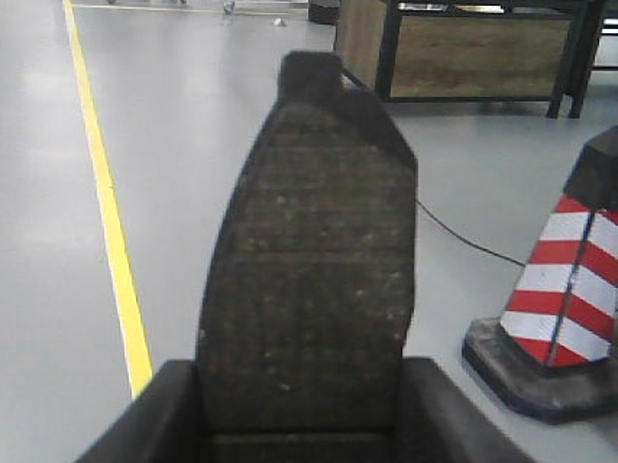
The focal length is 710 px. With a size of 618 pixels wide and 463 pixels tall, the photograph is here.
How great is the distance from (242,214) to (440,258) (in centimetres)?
227.5

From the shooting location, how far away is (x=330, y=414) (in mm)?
117

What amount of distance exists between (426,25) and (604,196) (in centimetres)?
205.8

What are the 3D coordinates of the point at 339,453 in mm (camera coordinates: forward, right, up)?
(119, 5, -37)

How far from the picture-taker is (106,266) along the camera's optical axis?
207.8 centimetres

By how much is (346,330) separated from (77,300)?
6.264 ft

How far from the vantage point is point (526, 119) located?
150.75 inches

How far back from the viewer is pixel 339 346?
11.7 cm

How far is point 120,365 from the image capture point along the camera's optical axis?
1.695 metres

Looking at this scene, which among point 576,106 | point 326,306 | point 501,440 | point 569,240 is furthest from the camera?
point 576,106

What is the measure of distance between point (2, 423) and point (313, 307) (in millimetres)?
1565

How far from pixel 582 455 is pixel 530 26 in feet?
8.395

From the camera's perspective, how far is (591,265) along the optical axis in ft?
5.354

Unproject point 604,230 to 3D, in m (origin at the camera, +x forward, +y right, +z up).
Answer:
(1.607, 0.659, 0.001)

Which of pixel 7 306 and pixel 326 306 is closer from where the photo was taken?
pixel 326 306

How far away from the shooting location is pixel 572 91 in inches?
153.13

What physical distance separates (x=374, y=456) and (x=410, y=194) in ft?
0.149

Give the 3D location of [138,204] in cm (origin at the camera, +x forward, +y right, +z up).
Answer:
(246.5, -59.2, 9.2)

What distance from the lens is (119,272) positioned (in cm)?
205.6

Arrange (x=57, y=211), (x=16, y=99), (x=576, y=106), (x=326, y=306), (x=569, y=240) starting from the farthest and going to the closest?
(x=576, y=106) → (x=16, y=99) → (x=57, y=211) → (x=569, y=240) → (x=326, y=306)

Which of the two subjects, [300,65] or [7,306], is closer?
[300,65]

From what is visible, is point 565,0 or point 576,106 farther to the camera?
point 576,106

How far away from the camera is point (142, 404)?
108 mm
